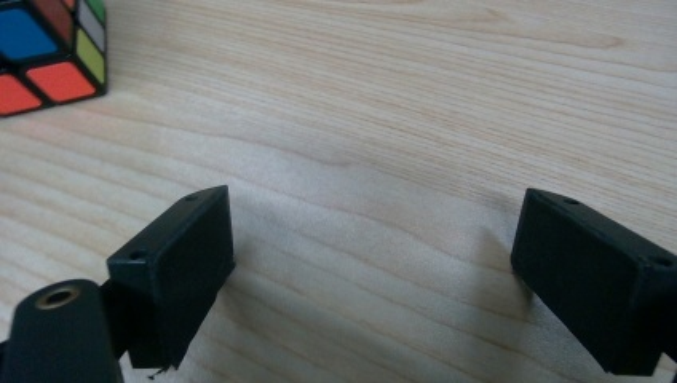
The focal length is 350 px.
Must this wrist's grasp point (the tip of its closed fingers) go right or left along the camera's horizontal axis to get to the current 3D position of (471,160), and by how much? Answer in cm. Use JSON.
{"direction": "right", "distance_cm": 3.5}

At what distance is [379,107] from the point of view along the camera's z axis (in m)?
0.125

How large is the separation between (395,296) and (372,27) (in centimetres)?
10.9

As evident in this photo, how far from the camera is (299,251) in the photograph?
0.330ft

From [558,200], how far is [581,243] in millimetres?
13

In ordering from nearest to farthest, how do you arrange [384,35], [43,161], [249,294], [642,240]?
[642,240] < [249,294] < [43,161] < [384,35]

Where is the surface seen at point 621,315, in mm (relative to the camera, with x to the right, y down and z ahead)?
(50, 22, 60)

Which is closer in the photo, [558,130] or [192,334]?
[192,334]

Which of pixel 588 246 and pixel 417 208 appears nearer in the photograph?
pixel 588 246

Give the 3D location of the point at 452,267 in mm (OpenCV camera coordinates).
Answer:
(32, 22, 98)

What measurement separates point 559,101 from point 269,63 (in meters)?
0.110

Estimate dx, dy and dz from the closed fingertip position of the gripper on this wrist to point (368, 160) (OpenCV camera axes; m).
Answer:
(0.001, -0.017, 0.002)

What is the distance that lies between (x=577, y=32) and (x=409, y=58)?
0.238 ft

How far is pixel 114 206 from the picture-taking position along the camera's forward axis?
0.108 meters

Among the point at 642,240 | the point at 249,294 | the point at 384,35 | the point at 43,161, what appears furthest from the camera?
the point at 384,35

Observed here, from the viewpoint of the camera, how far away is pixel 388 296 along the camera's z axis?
9.5 cm

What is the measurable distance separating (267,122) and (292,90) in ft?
0.056

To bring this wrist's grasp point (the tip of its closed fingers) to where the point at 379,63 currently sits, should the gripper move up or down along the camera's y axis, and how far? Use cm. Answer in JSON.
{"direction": "up", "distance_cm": 5.7}

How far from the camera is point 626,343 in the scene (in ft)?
0.199

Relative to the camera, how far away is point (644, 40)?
5.52 inches

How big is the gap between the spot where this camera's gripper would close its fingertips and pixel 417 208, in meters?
0.017

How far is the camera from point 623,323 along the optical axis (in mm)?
60

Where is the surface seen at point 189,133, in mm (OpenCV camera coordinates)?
(-52, -20, 120)

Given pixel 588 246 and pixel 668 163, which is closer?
pixel 588 246

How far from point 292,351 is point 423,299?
3.7 centimetres

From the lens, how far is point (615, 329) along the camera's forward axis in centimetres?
6.1

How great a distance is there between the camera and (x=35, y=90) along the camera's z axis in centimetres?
11.8
